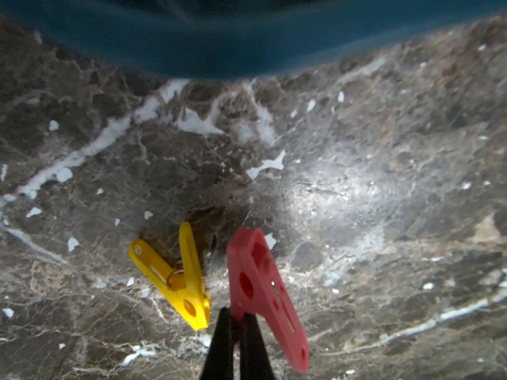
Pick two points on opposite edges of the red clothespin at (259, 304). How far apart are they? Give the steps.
Real size ≈ 2.3 cm
Endpoints: (232, 316), (287, 293)
Size in pixels = √((287 - 232)² + (316 - 293)²) = 60 px
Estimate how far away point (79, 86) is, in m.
0.090
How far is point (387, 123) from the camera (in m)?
0.091
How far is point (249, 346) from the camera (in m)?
0.071
